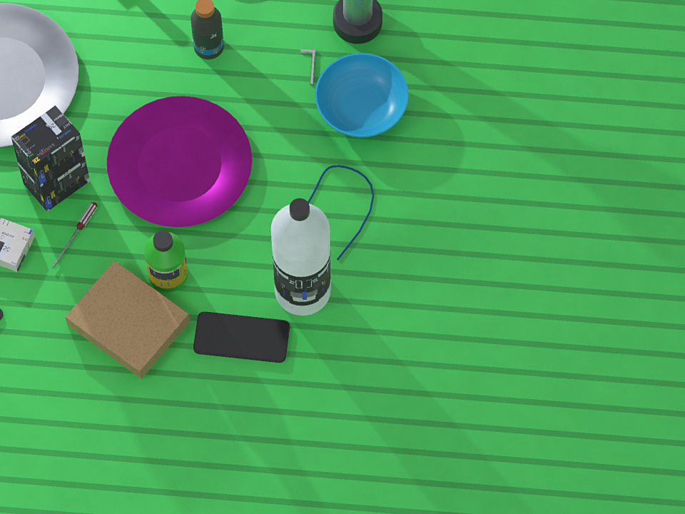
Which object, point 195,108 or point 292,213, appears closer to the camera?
point 292,213

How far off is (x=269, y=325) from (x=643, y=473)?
0.623 meters

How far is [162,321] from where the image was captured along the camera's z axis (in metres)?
4.038

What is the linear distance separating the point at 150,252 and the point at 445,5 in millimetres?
686

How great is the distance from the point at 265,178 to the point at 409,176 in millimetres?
231

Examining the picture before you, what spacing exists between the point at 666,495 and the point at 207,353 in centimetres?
73.9

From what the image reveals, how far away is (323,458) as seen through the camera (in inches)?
156.84

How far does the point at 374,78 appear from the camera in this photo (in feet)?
13.893

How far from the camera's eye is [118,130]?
4.191 meters

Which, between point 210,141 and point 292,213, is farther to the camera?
point 210,141

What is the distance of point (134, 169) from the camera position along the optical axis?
4173mm

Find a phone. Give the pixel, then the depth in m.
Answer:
[241,337], 4.055 m

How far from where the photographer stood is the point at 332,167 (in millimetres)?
4178

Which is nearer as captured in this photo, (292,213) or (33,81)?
(292,213)

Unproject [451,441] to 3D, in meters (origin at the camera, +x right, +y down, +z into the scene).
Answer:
(0.167, 0.283, 3.995)

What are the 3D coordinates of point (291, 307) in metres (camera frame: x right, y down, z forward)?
(-0.080, 0.079, 4.056)

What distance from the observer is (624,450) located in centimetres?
398.9

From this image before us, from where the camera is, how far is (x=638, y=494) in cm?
396.0

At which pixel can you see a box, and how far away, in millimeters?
[51,158], 4010 millimeters
